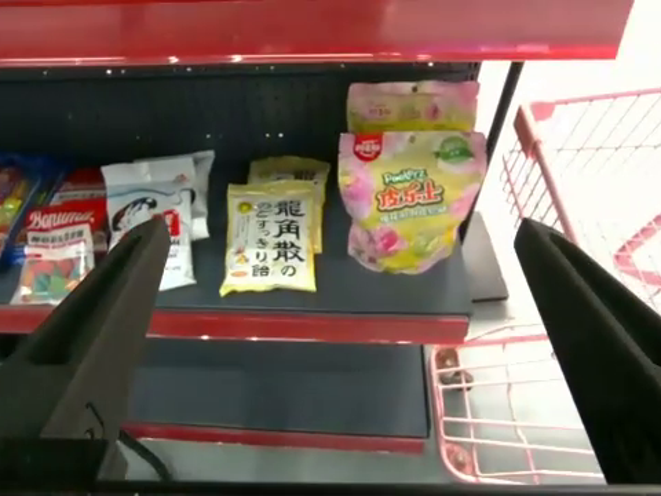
Weighing the pink bag seen at (x=408, y=200) against the point at (x=146, y=94) for camera distance, the nearer is the pink bag seen at (x=408, y=200).
Of the point at (x=466, y=25) and the point at (x=117, y=108), the one nearer the lens is the point at (x=466, y=25).
Between the point at (x=395, y=102) and the point at (x=263, y=116), the one closer to the camera is the point at (x=395, y=102).
Measured from the camera, the point at (x=105, y=106) is seventy centimetres away.
The point at (x=33, y=110) has a depth from the camera of seventy centimetres.
From the point at (x=105, y=106) to the pink bag seen at (x=408, y=200) it is fifty centimetres.
